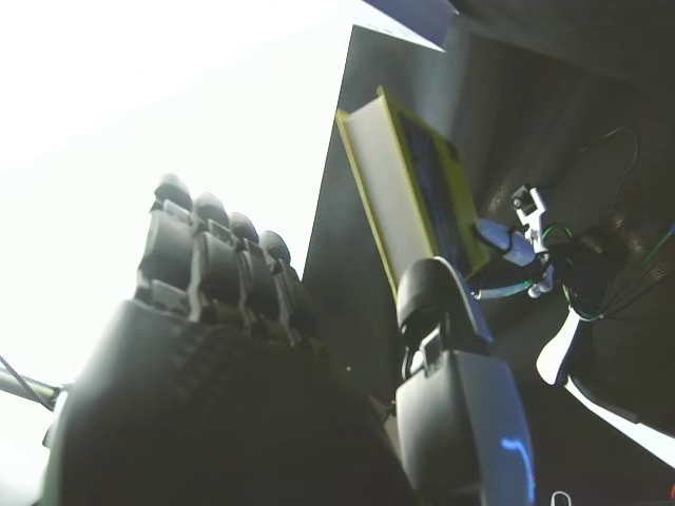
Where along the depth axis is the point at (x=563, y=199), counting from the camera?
827 millimeters
